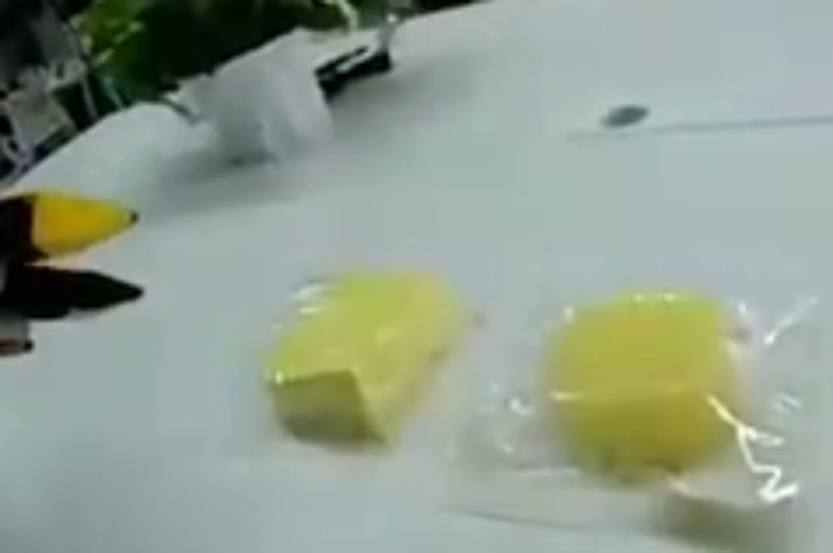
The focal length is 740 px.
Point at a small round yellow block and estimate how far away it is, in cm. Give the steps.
Position in the image: (645, 383)
Endpoints: (544, 385), (740, 385)
Span in pixels = 740 − 544 = 196 px
Actual span ≈ 8.1 cm
Depth = focal length × actual span / span in pixels = 740 × 8.1 / 196 = 30.6 cm
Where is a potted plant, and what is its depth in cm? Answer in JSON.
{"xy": [201, 19], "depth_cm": 70.5}
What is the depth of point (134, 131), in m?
1.417
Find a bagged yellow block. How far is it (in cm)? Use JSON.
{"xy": [348, 365], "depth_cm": 35.8}
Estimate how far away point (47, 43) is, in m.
4.996
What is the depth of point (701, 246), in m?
0.415
